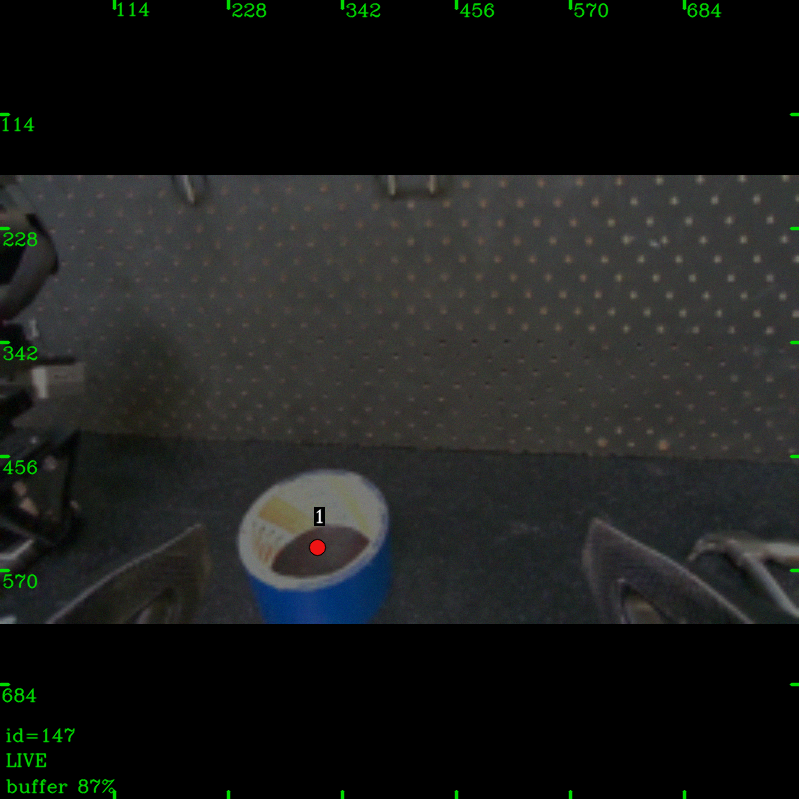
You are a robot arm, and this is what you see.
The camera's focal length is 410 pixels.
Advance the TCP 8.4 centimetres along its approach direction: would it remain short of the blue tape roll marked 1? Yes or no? yes
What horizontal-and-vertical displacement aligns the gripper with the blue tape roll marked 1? left by 5.8 centimetres; down by 15.0 centimetres
